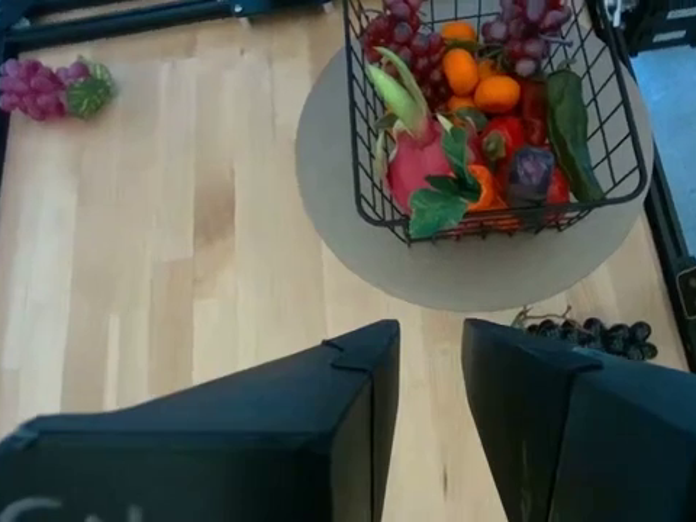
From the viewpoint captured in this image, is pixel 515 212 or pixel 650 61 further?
pixel 650 61

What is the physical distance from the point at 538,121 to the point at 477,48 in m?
0.110

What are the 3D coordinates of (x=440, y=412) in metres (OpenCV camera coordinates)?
(0.085, 0.139, 0.423)

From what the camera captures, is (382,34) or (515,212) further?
(382,34)

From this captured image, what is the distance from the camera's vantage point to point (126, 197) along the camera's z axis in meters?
0.563

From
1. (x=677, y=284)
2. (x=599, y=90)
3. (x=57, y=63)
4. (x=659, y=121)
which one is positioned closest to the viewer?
(x=677, y=284)

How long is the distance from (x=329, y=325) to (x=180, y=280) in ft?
0.565

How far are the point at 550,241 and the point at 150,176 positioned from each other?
1.489ft

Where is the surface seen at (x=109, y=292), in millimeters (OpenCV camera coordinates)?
(-256, 34, 527)

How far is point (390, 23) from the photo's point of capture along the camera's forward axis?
0.433 m

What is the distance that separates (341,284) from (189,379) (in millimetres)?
177

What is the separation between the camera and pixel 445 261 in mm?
469

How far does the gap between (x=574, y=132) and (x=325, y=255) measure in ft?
0.873

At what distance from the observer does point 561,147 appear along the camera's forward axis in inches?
15.89

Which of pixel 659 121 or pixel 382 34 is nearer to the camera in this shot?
pixel 382 34

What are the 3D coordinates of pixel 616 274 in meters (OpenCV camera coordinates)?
(0.261, 0.013, 0.434)

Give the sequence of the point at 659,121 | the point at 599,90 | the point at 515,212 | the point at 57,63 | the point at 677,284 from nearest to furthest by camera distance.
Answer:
the point at 515,212 < the point at 677,284 < the point at 599,90 < the point at 57,63 < the point at 659,121

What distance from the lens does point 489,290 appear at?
0.451 meters

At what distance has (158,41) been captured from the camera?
0.634 m

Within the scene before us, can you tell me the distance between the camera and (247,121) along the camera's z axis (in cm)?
56.9

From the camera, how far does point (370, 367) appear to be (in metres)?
0.066

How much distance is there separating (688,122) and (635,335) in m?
1.110

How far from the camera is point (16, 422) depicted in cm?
49.6
